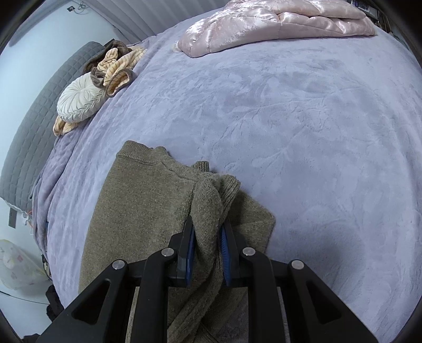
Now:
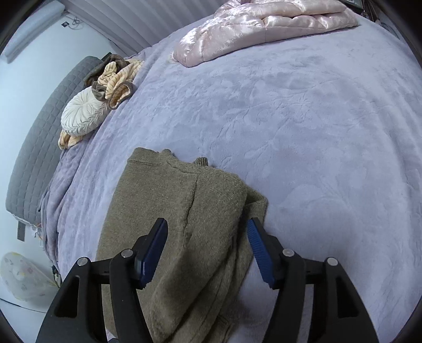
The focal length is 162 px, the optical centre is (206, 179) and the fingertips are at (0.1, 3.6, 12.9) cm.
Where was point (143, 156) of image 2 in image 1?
[134, 151]
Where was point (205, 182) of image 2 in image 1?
[205, 193]
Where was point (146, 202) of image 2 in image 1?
[136, 207]
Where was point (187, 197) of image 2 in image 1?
[183, 208]
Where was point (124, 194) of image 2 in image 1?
[111, 194]
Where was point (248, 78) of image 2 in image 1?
[259, 74]
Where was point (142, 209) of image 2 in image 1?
[132, 214]
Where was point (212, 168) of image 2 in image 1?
[213, 175]
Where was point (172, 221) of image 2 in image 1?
[166, 232]
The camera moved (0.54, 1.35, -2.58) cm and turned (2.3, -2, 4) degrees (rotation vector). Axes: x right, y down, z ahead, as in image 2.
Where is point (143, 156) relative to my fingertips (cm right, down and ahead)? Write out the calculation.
Match in image 1: (134, 151)
Lens distortion: small
Without the rotation = (134, 151) rotated by (-2.3, 2, -4) degrees = (140, 163)
Shift in y = 163 - 156 = 7 px, too small to triangulate
Depth ≈ 23.7 cm
Right of the camera ≈ -9.8 cm
Down from the camera ≈ -3.6 cm
Offset = (right, down, depth) - fingertips = (-9.8, -3.6, 23.7) - (0.1, 3.6, 12.9) = (-9.9, -7.2, 10.8) cm
Would closing now pinch that exact spot? no
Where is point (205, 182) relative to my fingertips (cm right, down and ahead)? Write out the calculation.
Match in image 1: (205, 193)
Lens distortion: small
Without the rotation = (205, 193) rotated by (-2.3, 2, -4) degrees = (212, 199)
Shift in y = 199 - 182 = 17 px
Pixels from centre = 199 - 179 = 20 px
Depth = (focal length * move down - pixels from centre * move ahead) / shift = (162 * 1.35 - 20 * (-2.58)) / 17 = (218.7 - (-51.6)) / 17 = 270.3 / 17 = 15.9 cm
Right of the camera = (x - centre x) * depth / focal length = (205 - 206) * 15.9 / 162 = -0.1 cm
Down from the camera = (y - centre y) * depth / focal length = (182 - 179) * 15.9 / 162 = 0.3 cm
Offset = (right, down, depth) - fingertips = (-0.1, 0.3, 15.9) - (0.1, 3.6, 12.9) = (-0.2, -3.3, 3.0) cm
Would closing now pinch that exact spot? no
